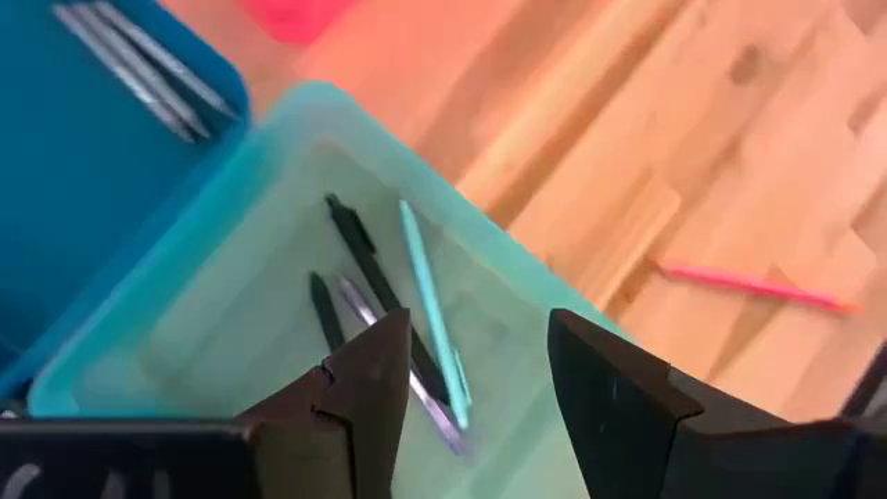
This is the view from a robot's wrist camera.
<question>If this photo were mirrored horizontally, which would appear on the left, the small grey round-ended stick located at 72,22 or the pink pencil located at 715,277?
A: the small grey round-ended stick
B: the pink pencil</question>
<answer>B: the pink pencil</answer>
<question>If the aim is to nudge the small grey round-ended stick located at 72,22 so it ends up further from the pink pencil located at 715,277, should the gripper contact the small grey round-ended stick located at 72,22 on its left or right side from the camera's perspective?
A: left
B: right</question>
<answer>B: right</answer>
